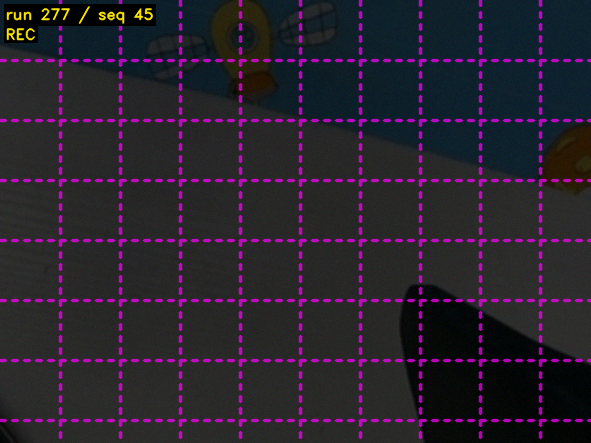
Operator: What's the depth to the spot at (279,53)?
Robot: Looks like 27.4 centimetres.
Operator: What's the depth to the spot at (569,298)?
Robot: Roughly 32.6 centimetres from the viewpoint.
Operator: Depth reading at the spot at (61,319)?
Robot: 28.3 centimetres, roughly.
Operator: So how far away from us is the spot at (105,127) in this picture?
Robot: 26.8 centimetres or so.
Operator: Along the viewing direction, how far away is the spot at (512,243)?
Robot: 31.4 centimetres or so.
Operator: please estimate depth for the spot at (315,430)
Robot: It's 31.8 centimetres away.
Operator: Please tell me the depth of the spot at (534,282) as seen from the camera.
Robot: That's 32.1 centimetres.
